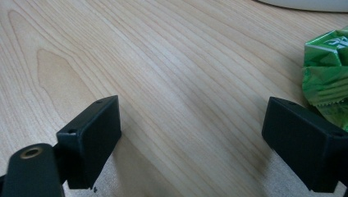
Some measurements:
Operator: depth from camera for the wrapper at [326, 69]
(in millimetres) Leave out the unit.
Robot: 87
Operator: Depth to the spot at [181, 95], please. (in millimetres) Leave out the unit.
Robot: 112
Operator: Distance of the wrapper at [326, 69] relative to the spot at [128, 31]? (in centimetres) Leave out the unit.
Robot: 12.8
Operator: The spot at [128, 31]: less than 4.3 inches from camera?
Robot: no
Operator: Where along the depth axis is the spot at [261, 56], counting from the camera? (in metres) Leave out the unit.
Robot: 0.126
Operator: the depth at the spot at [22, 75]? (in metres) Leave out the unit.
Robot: 0.120
